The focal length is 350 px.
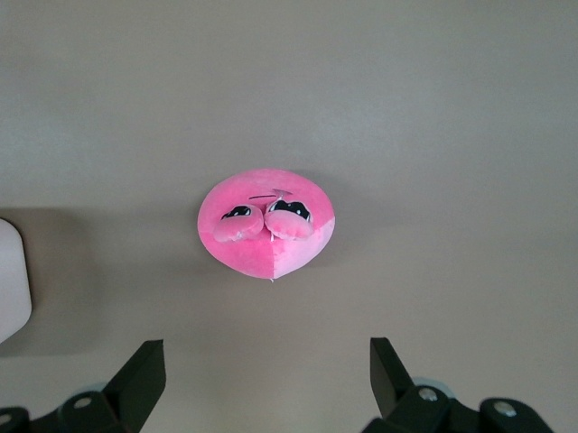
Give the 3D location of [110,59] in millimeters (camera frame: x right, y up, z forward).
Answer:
(-275, 241, 527)

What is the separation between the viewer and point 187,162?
1.811ft

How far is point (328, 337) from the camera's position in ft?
1.97

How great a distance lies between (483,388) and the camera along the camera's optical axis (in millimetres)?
616

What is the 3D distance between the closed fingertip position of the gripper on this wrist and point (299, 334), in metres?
0.46

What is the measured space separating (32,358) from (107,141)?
0.40 meters

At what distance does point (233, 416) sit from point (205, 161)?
0.45 metres

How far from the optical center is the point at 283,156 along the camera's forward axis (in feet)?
1.81

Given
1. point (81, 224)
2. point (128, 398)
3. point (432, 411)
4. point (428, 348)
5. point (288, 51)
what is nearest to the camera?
point (432, 411)

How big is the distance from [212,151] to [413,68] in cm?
33.4

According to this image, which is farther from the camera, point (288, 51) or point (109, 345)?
point (109, 345)

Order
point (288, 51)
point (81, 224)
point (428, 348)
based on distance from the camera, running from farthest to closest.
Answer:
point (428, 348), point (81, 224), point (288, 51)

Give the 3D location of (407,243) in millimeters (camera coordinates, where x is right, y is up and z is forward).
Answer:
(192, -41, 574)

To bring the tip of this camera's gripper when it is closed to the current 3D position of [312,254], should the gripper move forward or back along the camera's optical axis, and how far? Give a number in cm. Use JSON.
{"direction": "forward", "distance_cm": 31.0}

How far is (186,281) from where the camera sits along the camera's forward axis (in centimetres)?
58.3

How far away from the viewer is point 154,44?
20.61 inches

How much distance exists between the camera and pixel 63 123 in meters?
0.54

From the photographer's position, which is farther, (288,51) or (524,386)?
(524,386)

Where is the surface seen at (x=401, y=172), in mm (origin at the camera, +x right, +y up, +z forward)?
(175, 72, 555)

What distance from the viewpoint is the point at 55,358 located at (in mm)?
603

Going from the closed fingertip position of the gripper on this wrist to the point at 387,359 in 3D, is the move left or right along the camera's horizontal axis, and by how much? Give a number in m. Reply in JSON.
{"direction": "right", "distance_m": 0.047}

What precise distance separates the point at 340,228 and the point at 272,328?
20.8 centimetres

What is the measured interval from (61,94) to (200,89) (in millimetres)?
216

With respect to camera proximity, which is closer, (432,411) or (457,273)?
(432,411)

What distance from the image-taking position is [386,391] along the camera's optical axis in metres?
0.13

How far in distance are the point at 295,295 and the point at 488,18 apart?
0.52m

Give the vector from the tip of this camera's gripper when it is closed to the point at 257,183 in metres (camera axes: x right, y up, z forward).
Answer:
(-0.033, 0.104, 0.292)
